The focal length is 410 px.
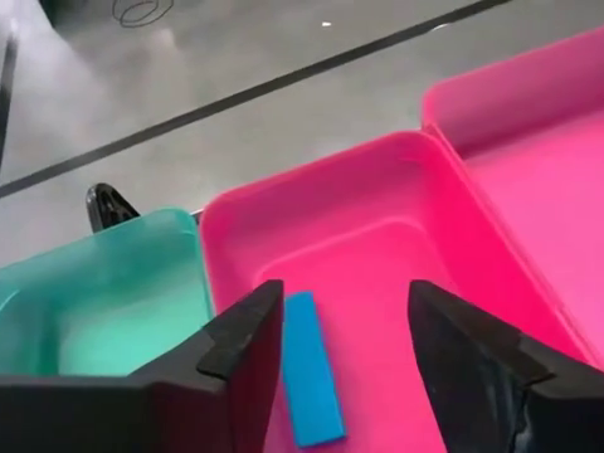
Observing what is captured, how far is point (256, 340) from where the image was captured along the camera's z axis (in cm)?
7.6

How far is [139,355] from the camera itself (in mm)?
241

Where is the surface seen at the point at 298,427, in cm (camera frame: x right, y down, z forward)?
(-0.2, 9.6, 19.2)

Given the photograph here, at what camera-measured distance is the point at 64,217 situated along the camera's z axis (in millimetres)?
1414

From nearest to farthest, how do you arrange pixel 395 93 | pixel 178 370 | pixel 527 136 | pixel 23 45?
pixel 178 370
pixel 527 136
pixel 395 93
pixel 23 45

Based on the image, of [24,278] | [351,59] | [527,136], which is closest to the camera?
[24,278]

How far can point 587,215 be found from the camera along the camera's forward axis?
9.40 inches

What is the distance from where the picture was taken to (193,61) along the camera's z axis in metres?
1.776

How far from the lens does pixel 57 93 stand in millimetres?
1856

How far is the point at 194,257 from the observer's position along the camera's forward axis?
0.243 meters

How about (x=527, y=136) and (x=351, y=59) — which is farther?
(x=351, y=59)

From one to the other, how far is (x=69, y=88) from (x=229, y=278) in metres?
2.042

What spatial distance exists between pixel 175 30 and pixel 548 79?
6.710 ft

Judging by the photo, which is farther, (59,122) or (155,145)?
(59,122)

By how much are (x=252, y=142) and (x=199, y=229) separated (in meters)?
1.266

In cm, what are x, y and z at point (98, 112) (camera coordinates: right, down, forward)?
(-86.0, -48.2, 170.7)

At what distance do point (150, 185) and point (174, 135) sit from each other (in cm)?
23.6

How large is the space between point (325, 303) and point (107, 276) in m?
0.130

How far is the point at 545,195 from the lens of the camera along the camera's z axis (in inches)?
9.86

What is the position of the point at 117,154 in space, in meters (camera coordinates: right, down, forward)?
(-0.701, -0.275, 1.535)

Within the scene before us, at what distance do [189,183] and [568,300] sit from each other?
4.232ft

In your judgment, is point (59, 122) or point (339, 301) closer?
point (339, 301)

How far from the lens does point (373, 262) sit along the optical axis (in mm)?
248
